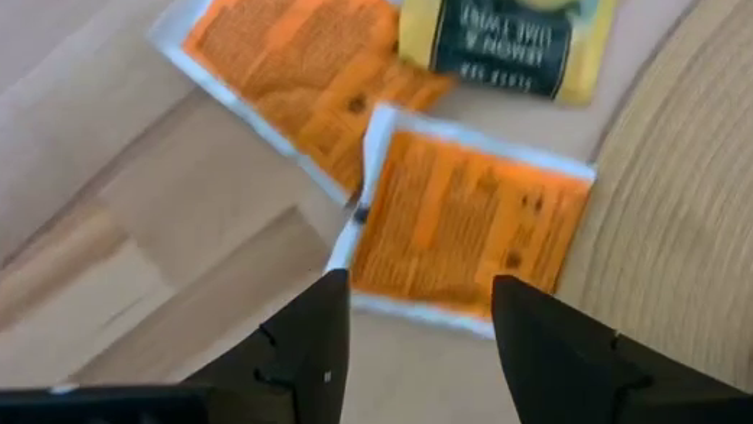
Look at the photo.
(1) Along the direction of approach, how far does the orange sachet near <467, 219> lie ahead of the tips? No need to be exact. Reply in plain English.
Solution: About 2 inches, forward only.
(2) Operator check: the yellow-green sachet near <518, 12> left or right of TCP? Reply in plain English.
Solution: Right, judging by the image.
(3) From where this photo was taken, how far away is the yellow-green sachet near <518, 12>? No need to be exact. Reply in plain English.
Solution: Around 6 inches.
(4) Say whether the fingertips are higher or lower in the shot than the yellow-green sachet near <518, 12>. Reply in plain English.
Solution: The fingertips are lower in the shot.
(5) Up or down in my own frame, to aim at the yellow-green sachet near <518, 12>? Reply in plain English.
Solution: Shift up.
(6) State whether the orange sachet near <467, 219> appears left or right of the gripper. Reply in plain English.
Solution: For the orange sachet near <467, 219>, it's right.
